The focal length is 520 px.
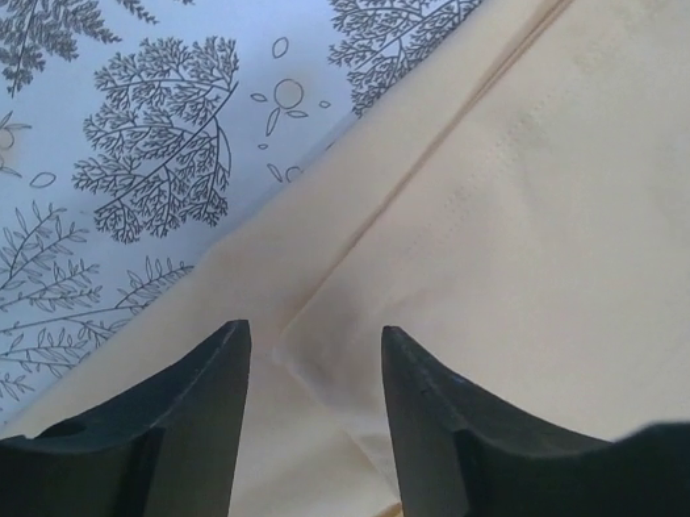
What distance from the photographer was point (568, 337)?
0.590 ft

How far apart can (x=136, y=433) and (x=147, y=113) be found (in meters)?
0.123

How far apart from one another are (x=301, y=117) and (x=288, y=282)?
0.054m

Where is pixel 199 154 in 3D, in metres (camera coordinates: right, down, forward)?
(-0.048, -0.034, 0.168)

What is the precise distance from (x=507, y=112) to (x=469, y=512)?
0.126 meters

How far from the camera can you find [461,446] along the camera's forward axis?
2.77 inches

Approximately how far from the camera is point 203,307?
0.583 feet

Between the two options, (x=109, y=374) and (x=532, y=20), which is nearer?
(x=532, y=20)

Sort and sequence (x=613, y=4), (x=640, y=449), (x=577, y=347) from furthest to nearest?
(x=577, y=347)
(x=613, y=4)
(x=640, y=449)

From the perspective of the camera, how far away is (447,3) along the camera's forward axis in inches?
6.19

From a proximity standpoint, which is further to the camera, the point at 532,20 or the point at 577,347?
the point at 577,347

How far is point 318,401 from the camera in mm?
178

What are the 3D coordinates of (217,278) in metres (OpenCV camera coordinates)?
(-0.044, 0.007, 0.175)

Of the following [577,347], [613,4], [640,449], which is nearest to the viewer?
[640,449]

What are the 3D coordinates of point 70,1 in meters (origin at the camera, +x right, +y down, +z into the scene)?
(-0.084, -0.079, 0.154)

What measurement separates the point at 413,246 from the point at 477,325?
1.42 inches

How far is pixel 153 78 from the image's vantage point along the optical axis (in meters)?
0.161

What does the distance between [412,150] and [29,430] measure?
18.0 cm

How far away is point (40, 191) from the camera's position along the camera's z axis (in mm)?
170

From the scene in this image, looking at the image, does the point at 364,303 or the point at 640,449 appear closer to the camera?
the point at 640,449

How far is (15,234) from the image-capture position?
0.570ft

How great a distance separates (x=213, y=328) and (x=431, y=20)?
0.123 metres

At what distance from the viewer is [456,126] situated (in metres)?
0.161
